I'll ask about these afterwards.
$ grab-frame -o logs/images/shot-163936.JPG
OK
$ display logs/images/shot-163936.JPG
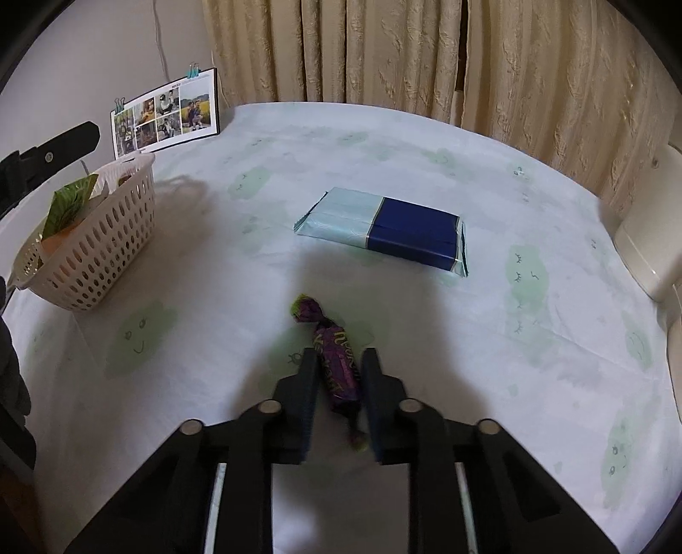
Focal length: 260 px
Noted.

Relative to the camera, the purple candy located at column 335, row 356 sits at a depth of 5 in.
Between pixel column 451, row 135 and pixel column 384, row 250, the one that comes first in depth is pixel column 384, row 250.
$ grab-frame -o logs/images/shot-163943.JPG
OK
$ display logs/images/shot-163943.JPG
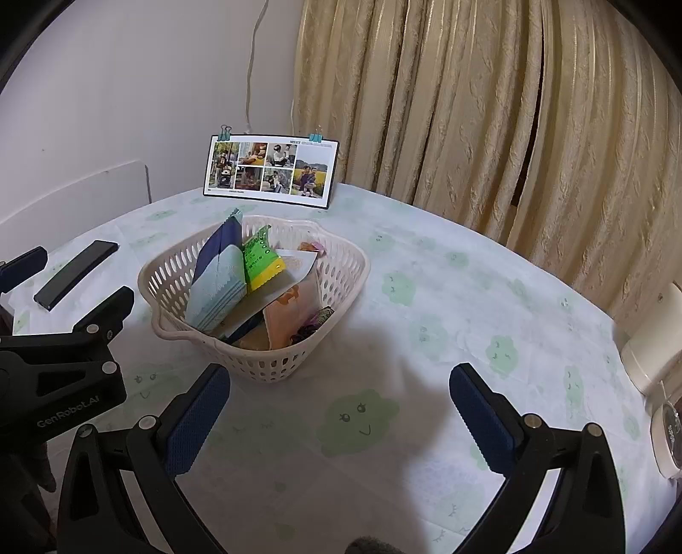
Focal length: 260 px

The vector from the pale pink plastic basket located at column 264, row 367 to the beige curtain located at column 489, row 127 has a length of 35 in.
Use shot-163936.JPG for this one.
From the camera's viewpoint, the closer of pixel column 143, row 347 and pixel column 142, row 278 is pixel column 143, row 347.
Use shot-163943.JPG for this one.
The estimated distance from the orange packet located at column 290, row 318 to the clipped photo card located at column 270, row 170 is 17 in.
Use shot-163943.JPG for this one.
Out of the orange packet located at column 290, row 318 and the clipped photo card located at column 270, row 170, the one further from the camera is the clipped photo card.
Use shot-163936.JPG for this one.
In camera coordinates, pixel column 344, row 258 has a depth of 7 in.
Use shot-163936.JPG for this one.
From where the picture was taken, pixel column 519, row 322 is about 6 in away.
